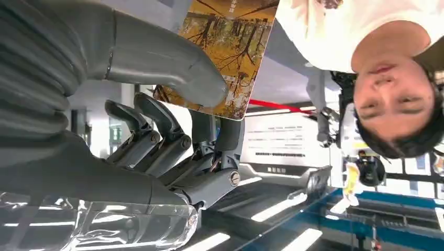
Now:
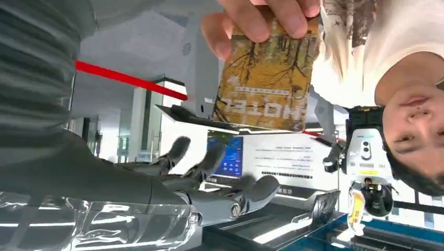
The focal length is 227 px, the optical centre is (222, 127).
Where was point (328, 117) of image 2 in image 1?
[319, 95]
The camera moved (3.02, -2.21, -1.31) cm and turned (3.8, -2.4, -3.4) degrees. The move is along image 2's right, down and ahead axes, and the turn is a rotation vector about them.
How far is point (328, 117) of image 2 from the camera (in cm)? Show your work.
Match in image 1: (319, 95)
Lens distortion: small
Without the rotation = (319, 95) rotated by (-3.8, 2.4, 3.4) degrees = (331, 116)
Parallax in x = 331 - 328 = 3 px, too small to triangulate
Estimated depth ≈ 262.6 cm
